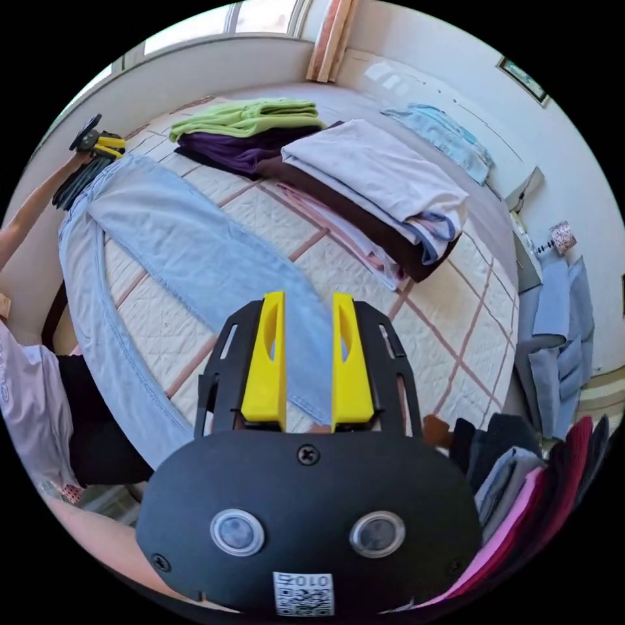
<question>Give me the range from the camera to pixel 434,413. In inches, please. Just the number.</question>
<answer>10.5</answer>
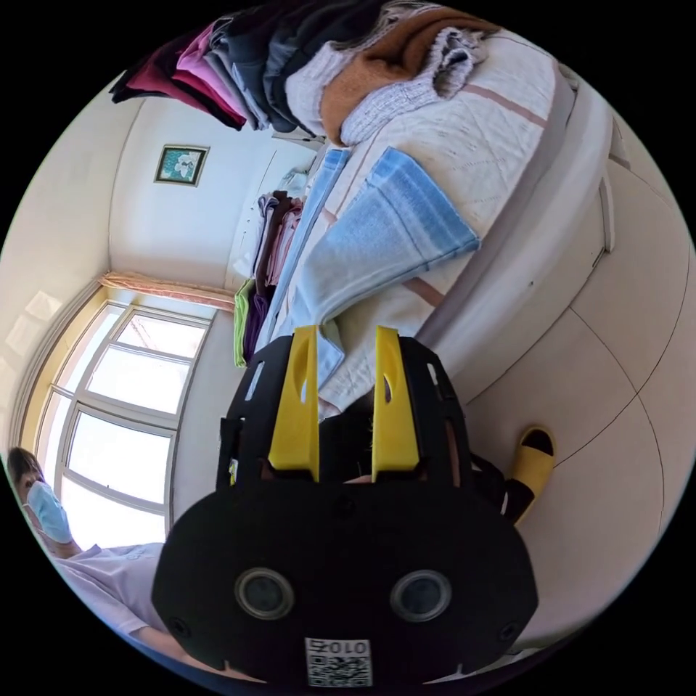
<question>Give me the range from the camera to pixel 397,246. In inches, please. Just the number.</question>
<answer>5.8</answer>
